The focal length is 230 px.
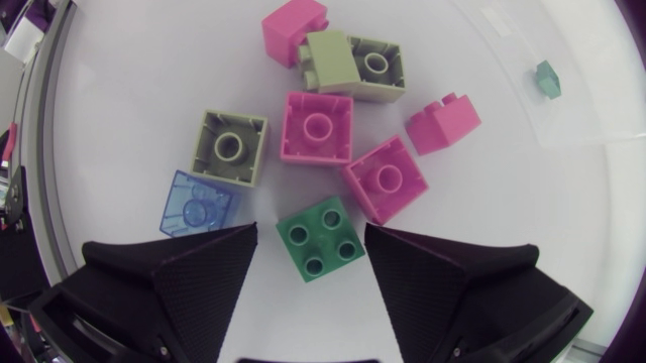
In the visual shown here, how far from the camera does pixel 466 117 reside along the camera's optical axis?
0.101 m

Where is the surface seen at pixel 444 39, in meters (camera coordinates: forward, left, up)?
(0.142, -0.106, 0.106)

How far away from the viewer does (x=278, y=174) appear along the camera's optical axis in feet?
0.392

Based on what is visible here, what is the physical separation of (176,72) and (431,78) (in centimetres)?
17.2

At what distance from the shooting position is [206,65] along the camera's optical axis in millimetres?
123

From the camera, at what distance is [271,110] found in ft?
0.403

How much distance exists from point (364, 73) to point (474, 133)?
0.094 meters

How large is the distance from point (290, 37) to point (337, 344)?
174 millimetres

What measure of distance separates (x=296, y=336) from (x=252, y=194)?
0.290 feet

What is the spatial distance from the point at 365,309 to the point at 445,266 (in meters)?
0.087

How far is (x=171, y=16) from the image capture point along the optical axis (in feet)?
0.412

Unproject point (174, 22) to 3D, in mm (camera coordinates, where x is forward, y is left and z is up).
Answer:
(125, 108, 114)

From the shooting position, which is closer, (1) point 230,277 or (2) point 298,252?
(1) point 230,277

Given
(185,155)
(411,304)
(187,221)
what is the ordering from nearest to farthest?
(411,304), (187,221), (185,155)

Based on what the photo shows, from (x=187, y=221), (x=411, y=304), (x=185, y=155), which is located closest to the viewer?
(x=411, y=304)

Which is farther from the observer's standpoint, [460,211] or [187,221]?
[460,211]

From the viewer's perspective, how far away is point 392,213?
0.101 meters

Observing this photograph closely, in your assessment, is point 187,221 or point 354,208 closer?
point 187,221

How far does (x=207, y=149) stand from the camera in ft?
0.330

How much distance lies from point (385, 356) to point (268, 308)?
8.8 cm

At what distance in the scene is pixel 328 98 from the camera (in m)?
0.103

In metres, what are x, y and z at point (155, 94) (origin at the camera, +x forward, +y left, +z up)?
(0.118, 0.103, 0.050)

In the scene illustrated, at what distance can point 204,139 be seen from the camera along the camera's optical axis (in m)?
0.098
